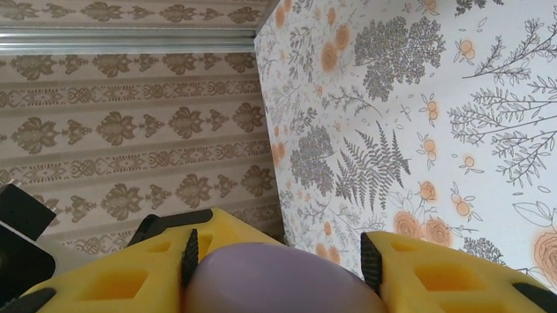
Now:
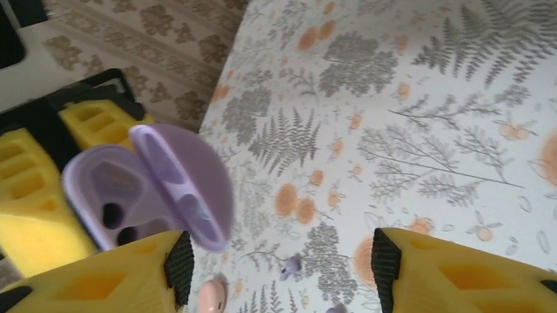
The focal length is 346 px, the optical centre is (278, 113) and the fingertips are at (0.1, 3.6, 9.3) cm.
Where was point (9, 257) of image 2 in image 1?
out of view
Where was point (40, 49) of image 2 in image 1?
[63, 248]
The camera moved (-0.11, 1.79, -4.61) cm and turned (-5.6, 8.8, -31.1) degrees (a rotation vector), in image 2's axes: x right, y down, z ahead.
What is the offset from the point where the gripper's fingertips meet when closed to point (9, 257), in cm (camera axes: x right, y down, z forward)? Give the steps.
Match in image 1: out of view, so can't triangulate
Depth ≈ 11.5 cm
Right of the camera ≈ -9.1 cm
Down from the camera ≈ 4.8 cm
Offset = (right, down, depth) - fingertips = (-9.1, 4.8, 11.5) - (0.1, 3.6, 9.3) = (-9.2, 1.2, 2.2) cm
Between the fingers? no
